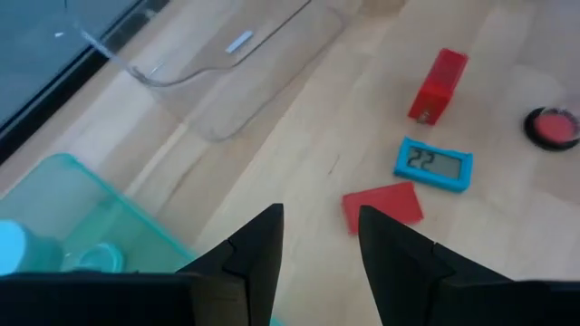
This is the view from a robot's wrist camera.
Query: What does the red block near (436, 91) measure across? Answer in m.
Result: 0.026 metres
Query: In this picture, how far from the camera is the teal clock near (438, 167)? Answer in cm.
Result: 26.4 centimetres
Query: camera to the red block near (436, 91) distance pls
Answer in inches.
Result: 10.2 inches
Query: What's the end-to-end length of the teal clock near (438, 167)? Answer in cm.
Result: 6.2 centimetres
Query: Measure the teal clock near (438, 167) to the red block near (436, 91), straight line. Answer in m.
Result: 0.068 metres
